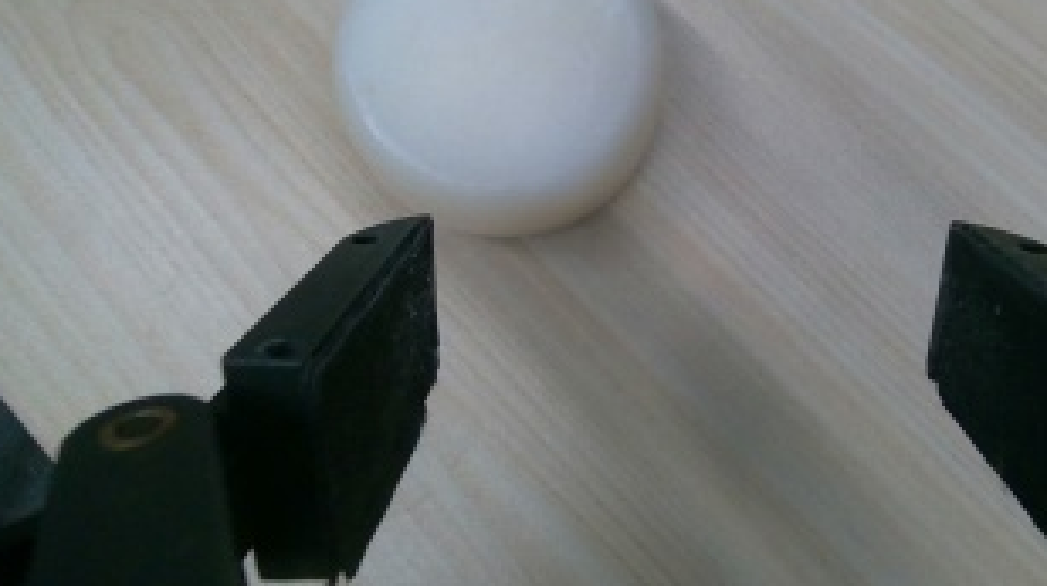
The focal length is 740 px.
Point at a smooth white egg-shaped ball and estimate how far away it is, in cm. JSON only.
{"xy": [496, 52], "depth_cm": 13.9}
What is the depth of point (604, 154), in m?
0.140
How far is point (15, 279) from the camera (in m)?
0.167
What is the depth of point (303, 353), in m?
0.065
